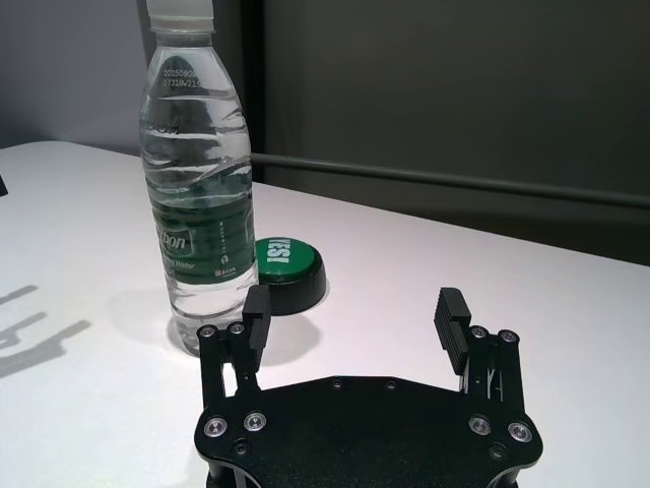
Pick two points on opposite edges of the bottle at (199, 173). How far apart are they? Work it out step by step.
Real size ~ 5.5 cm
Edges: (146, 179), (250, 169)
Size in the image = sqrt((250 - 146)**2 + (179 - 169)**2) = 104 px
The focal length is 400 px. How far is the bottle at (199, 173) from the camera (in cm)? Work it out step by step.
Distance from the camera = focal length * real size / size in the image = 400 * 5.5 / 104 = 21.2 cm
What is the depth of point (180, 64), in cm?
18.7
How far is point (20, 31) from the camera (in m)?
0.611
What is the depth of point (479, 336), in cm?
14.2
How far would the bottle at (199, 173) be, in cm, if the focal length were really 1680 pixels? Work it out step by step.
Distance from the camera = focal length * real size / size in the image = 1680 * 5.5 / 104 = 88.8 cm
